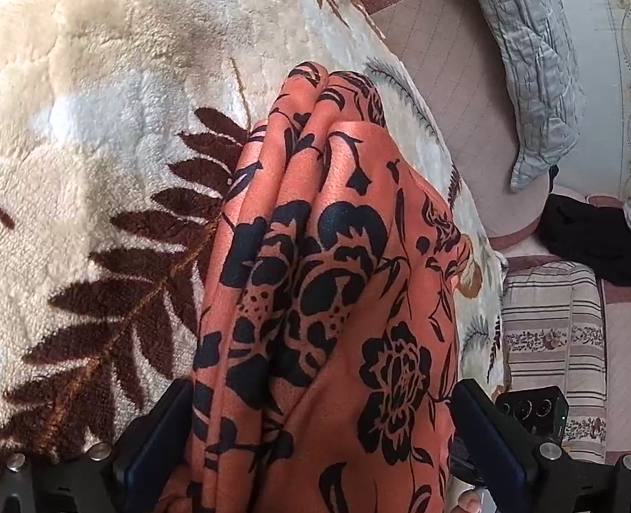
Find which of the grey quilted pillow at (x=523, y=43) and the black cloth at (x=594, y=244) lies farther from the camera.
The black cloth.
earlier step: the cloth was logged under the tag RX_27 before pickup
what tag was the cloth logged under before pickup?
it was logged under the tag RX_27.
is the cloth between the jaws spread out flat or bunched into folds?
bunched into folds
Distance of the spot at (x=453, y=82) relative to the fleecy leaf-print blanket at (x=55, y=145)? Round it.
Around 55 cm.
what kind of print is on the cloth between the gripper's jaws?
it has a print of flowers and leafy stems.
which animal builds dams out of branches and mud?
a beaver
how far between the grey quilted pillow at (x=523, y=43) and the spot at pixel (x=56, y=251)
Round it.
Around 52 cm.
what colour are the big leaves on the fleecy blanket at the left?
the big leaves are dark brown.
